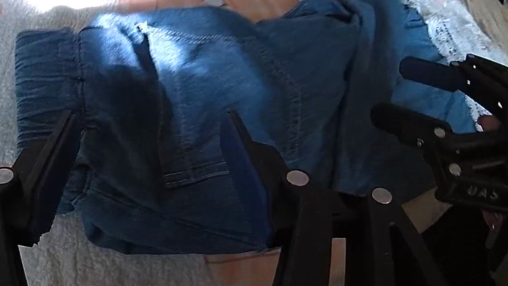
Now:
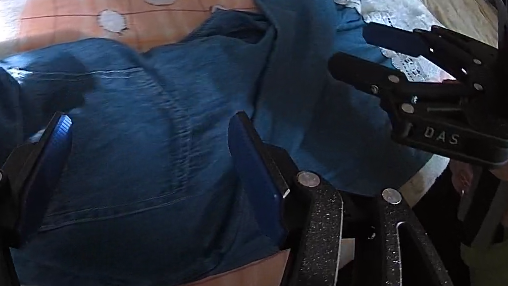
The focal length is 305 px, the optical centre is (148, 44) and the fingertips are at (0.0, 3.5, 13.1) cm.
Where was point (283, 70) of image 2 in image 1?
[369, 52]
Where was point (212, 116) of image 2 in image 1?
[317, 85]
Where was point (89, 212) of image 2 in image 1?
[221, 168]
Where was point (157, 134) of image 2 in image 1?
[272, 98]
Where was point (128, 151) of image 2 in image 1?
[250, 112]
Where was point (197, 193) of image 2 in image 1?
[307, 155]
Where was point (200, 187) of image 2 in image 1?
[309, 150]
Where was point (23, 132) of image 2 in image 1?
[154, 87]
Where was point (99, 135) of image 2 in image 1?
[224, 94]
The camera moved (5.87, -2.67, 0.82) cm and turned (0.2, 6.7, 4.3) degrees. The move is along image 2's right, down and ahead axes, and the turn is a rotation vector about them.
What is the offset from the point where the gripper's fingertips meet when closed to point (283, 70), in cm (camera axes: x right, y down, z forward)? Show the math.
Match in image 1: (369, 52)
Lens distortion: too large to triangulate
Estimated depth: about 23.0 cm
Right of the camera: about 11.0 cm
Down from the camera: about 2.1 cm
Offset = (right, down, depth) - fingertips = (11.0, 2.1, 23.0) - (0.0, 3.5, 13.1) = (11.0, -1.4, 9.9) cm
Between the fingers? no
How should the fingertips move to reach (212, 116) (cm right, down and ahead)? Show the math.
Match in image 1: (317, 85)
Lens distortion: too large to triangulate
Estimated depth: about 21.2 cm
Right of the camera: about 4.6 cm
Down from the camera: about 5.2 cm
Offset = (right, down, depth) - fingertips = (4.6, 5.2, 21.2) - (0.0, 3.5, 13.1) = (4.6, 1.7, 8.1) cm
Between the fingers? no
